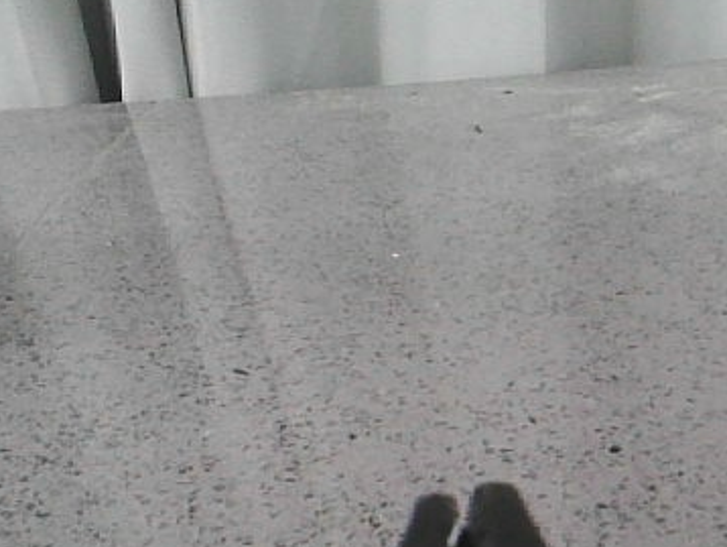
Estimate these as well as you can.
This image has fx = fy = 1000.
The range from the camera to the point at 291,210 is 462 mm.
Of the point at 415,415 and the point at 500,84, the one with the larger depth is the point at 500,84.
Compared with the point at 234,487, the point at 695,149 is farther from the lens by 209 mm.
The distance between the lens and the point at 155,251 is 435 mm.
